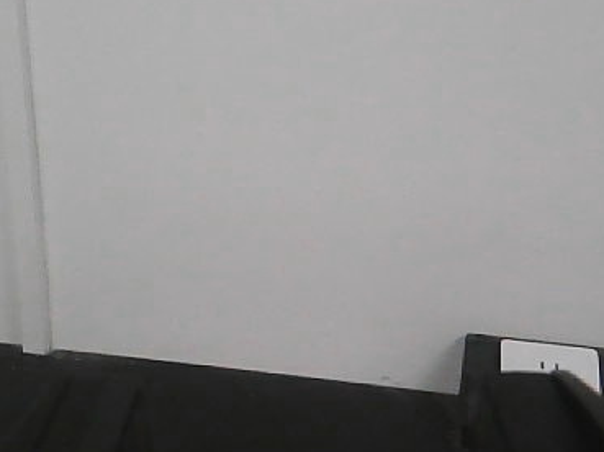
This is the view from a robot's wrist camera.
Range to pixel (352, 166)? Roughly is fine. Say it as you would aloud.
Seventy-four centimetres
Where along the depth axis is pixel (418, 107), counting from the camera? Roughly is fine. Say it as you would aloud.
Seventy-two centimetres
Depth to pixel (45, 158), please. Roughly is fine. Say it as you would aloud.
Seventy-nine centimetres
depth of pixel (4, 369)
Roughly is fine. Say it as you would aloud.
Eighty-two centimetres
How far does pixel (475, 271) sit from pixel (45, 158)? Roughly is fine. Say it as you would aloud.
Forty-three centimetres
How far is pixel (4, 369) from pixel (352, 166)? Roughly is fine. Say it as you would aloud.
Forty-one centimetres
